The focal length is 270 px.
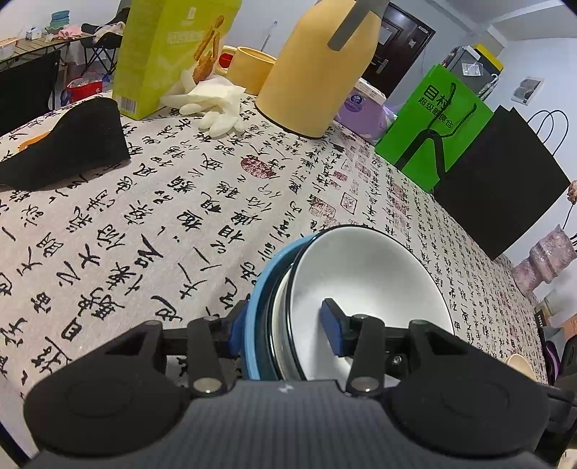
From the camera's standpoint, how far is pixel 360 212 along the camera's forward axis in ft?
1.217

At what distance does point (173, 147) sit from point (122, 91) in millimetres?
108

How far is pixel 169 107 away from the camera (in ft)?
1.068

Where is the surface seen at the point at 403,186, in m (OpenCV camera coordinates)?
(0.257, -0.119, 0.550)

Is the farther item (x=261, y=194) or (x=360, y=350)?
(x=261, y=194)

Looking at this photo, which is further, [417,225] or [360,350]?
[417,225]

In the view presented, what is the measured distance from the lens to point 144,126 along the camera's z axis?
0.893 feet

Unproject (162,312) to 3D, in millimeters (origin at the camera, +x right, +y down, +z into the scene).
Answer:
(-85, 49, 165)

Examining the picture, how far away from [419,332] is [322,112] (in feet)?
1.391

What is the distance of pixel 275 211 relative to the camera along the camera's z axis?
11.11 inches

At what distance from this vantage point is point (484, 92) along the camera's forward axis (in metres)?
2.150

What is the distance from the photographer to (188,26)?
23.9cm

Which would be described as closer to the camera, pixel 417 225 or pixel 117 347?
pixel 117 347

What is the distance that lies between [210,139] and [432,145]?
1.682ft

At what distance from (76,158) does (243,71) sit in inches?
15.37

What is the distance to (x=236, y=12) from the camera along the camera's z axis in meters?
0.327

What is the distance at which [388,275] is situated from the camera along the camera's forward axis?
0.175m
